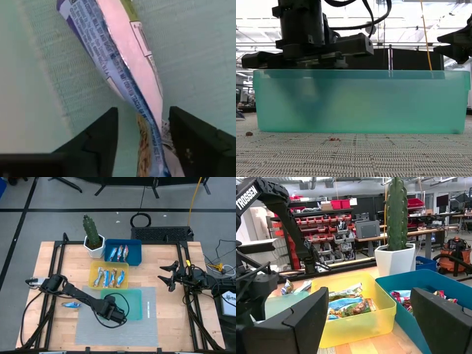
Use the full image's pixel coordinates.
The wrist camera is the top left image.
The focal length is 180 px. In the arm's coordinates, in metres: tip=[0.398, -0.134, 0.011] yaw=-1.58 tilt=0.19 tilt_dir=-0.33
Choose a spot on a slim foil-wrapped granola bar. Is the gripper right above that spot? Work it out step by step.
Slim foil-wrapped granola bar: pixel (112, 51)
Where the gripper would land: (142, 112)
Gap right in the image ≈ -0.016 m
Gap up in the image ≈ 0.037 m
Image right, in the arm's axes = (cos(yaw), sin(yaw)) = (cos(-1.58), sin(-1.58)) = (-0.009, -1.000)
Image up, in the arm's axes = (-sin(yaw), cos(yaw)) = (1.000, -0.009)
Move = gap right × image right + gap up × image up = -0.016 × (-0.009, -1.000) + 0.037 × (1.000, -0.009) = (0.037, 0.016) m
Target = tip + move = (0.398, -0.134) + (0.037, 0.016) = (0.435, -0.118) m
Distance to move = √(0.037² + 0.016²) = 0.040 m
Lined up (within 0.02 m)? 0.040 ≥ 0.02, so no
